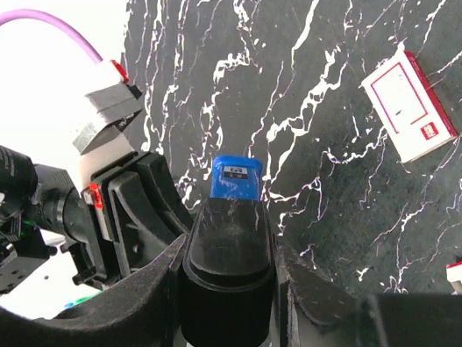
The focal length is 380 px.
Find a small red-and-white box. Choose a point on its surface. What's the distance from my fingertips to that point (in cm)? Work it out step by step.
Where the fingertips would meet: pixel (231, 242), depth ≈ 14.9 cm
Small red-and-white box: pixel (396, 85), depth ≈ 26.6 cm
Forward = object depth − fingertip depth = 26.6 − 14.9 = 11.7 cm
Right of the fingertips ≈ 11.0 cm
Down from the fingertips ≈ -9.6 cm
Total distance = √(forward² + right² + down²) = √(11.7² + 11.0² + (-9.6)²) = 18.7 cm
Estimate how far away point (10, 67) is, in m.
0.557
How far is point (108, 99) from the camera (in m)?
0.244
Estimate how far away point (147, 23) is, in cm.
52.9
